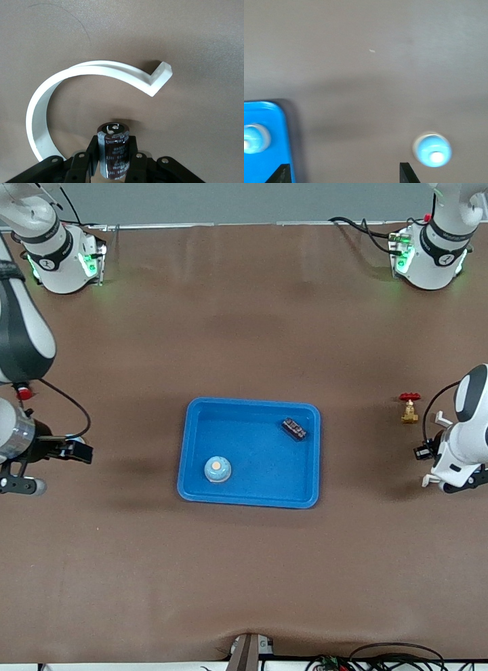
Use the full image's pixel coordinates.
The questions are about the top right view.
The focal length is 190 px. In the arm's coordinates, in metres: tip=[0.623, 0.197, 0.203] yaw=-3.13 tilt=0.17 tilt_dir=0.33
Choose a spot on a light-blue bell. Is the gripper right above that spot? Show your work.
Light-blue bell: at (432, 150)
Going straight down, the gripper lands at: (368, 111)
Error right in the picture: about 0.118 m
Error up in the picture: about -0.059 m
Picture right, in the arm's axes = (cos(yaw), sin(yaw)) = (cos(-3.13), sin(-3.13)) = (-1.000, -0.012)
Picture up, in the arm's axes = (-sin(yaw), cos(yaw)) = (0.012, -1.000)
Move = error right * picture right + error up * picture up = 0.118 * (-1.000, -0.012) + (-0.059) * (0.012, -1.000) = (-0.119, 0.058) m
New position = tip + move = (0.623, 0.197) + (-0.119, 0.058) = (0.504, 0.255) m
Distance to move = sqrt((-0.119)^2 + 0.058^2) = 0.132 m
Lined up (within 0.02 m)? 0.132 >= 0.02, so no
